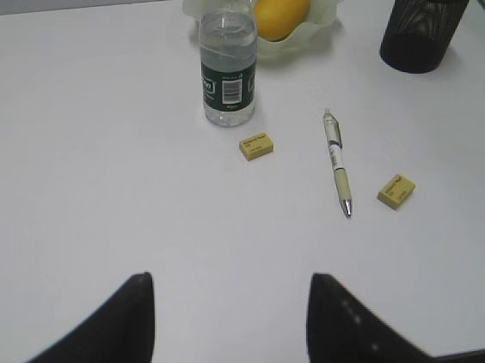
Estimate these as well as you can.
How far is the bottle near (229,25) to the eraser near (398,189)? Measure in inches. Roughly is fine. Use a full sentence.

Taking depth into account, the bottle near (229,25) and the eraser near (398,189) are 9 inches apart.

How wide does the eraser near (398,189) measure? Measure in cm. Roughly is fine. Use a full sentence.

A grasp on the eraser near (398,189) requires a jaw opening of about 2 centimeters.

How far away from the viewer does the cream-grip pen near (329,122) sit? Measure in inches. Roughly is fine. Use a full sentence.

In this image, the depth of the cream-grip pen near (329,122) is roughly 19 inches.

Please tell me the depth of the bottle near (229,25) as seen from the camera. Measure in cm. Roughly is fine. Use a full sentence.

In this image, the depth of the bottle near (229,25) is roughly 40 centimeters.

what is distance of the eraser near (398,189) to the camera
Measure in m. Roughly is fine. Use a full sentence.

The eraser near (398,189) lies at roughly 0.41 meters from the camera.

